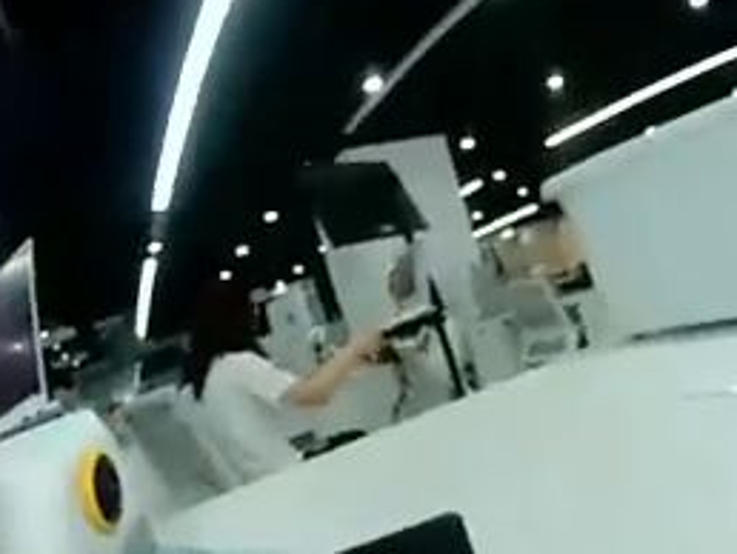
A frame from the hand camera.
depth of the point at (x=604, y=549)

22.1 centimeters

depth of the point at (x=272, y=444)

165.8 centimeters

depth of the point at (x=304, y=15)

353.6 centimeters

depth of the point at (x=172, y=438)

165.8 centimeters

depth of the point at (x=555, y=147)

504.0 centimeters

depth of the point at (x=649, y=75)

453.6 centimeters

